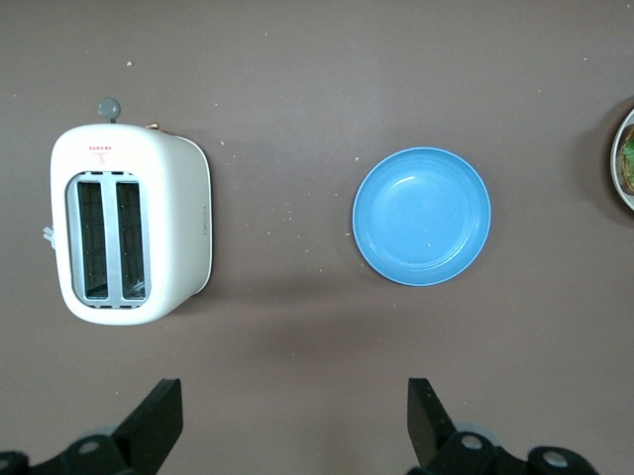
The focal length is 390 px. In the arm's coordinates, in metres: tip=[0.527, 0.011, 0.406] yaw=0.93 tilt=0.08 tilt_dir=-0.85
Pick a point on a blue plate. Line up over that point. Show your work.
Blue plate: pixel (421, 212)
Spot straight below the gripper: (317, 237)
Gap right in the image ≈ 0.153 m
Gap up in the image ≈ 0.034 m
Image right, in the arm's axes = (cos(yaw), sin(yaw)) = (cos(0.93), sin(0.93)) = (0.598, 0.802)
Image up, in the arm's axes = (-sin(yaw), cos(yaw)) = (-0.802, 0.598)
Move = gap right * image right + gap up * image up = 0.153 * (0.598, 0.802) + 0.034 * (-0.802, 0.598) = (0.064, 0.143) m
Goal = tip + move = (0.527, 0.011) + (0.064, 0.143) = (0.591, 0.154) m
Length of the move = sqrt(0.064^2 + 0.143^2) = 0.157 m
Lined up before the move (within 0.02 m)? 0.157 >= 0.02, so no
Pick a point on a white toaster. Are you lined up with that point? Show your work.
White toaster: pixel (131, 185)
Spot straight below the gripper: (317, 237)
Gap right in the image ≈ -0.206 m
Gap up in the image ≈ 0.084 m
Image right, in the arm's axes = (cos(yaw), sin(yaw)) = (cos(0.93), sin(0.93)) = (0.598, 0.802)
Image up, in the arm's axes = (-sin(yaw), cos(yaw)) = (-0.802, 0.598)
Move = gap right * image right + gap up * image up = -0.206 * (0.598, 0.802) + 0.084 * (-0.802, 0.598) = (-0.191, -0.115) m
Goal = tip + move = (0.527, 0.011) + (-0.191, -0.115) = (0.336, -0.104) m
Length of the move = sqrt((-0.191)^2 + (-0.115)^2) = 0.223 m
Lined up (within 0.02 m)? 0.223 >= 0.02, so no
